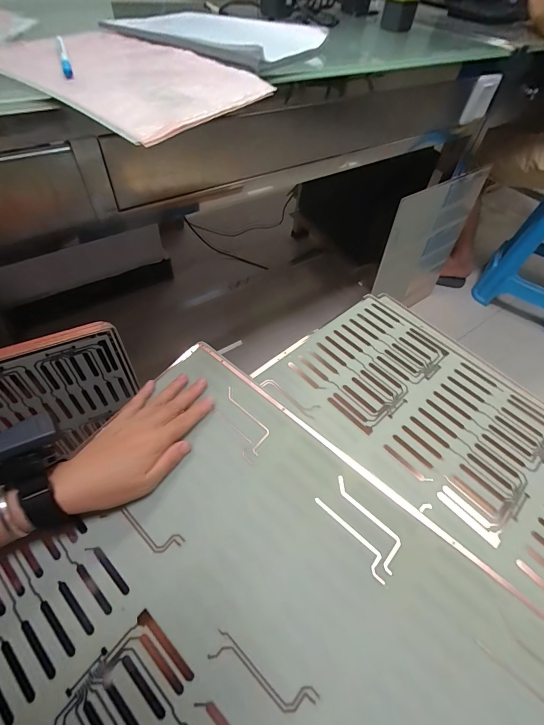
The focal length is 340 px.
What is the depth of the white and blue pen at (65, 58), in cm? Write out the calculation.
Edges: (58, 36), (69, 80)
Physical size across the view ~ 5.4 cm
Size in pixels = sqrt((69 - 58)**2 + (80 - 36)**2) = 45 px
Distance = focal length * physical size / size in pixels = 340 * 5.4 / 45 = 40.8 cm
